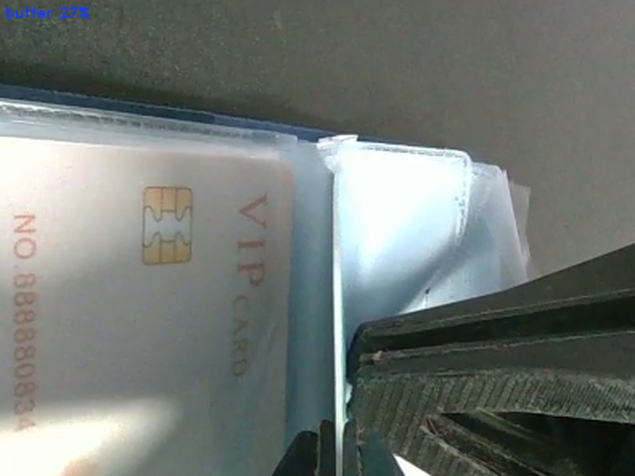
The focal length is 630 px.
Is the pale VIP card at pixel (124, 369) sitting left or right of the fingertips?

Left.

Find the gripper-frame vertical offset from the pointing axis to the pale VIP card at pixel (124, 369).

0.7 in up.

